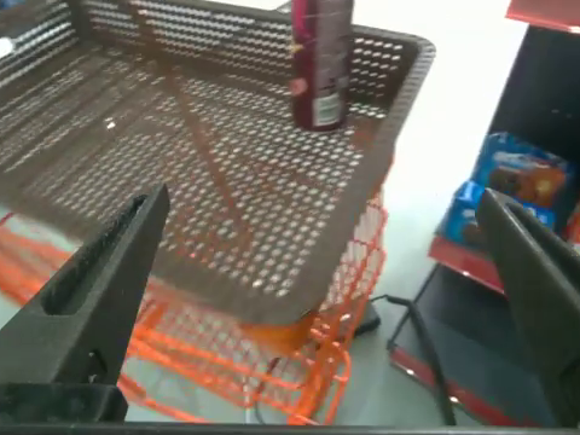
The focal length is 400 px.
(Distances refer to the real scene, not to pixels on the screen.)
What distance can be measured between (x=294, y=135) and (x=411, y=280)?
91.1 centimetres

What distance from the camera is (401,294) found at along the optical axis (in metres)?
1.195

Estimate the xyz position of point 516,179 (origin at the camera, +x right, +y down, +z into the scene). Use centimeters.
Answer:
(40.8, -6.8, 70.7)

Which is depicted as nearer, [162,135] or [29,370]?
[29,370]

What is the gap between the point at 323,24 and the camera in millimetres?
342

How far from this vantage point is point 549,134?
2.287ft

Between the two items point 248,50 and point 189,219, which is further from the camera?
point 248,50

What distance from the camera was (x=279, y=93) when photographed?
497 millimetres

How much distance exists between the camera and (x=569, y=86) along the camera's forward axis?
0.656 metres

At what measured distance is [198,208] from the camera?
1.243ft

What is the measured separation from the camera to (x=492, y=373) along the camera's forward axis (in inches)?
38.64

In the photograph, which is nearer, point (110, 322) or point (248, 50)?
point (110, 322)

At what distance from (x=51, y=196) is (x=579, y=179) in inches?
31.36

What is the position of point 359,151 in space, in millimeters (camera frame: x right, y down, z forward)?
(73, -69, 419)

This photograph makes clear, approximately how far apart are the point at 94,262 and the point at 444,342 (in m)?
1.100

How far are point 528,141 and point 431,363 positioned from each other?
23.29 inches

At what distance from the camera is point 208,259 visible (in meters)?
0.340

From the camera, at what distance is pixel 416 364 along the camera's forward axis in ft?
3.374

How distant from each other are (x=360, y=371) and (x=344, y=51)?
925 millimetres

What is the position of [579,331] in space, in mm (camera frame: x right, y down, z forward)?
(60, 24, 81)

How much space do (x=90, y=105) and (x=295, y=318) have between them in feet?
1.397

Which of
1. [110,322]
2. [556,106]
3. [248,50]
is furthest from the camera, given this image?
[556,106]

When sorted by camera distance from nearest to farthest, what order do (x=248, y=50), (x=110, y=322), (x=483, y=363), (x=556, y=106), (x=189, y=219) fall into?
(x=110, y=322) < (x=189, y=219) < (x=248, y=50) < (x=556, y=106) < (x=483, y=363)
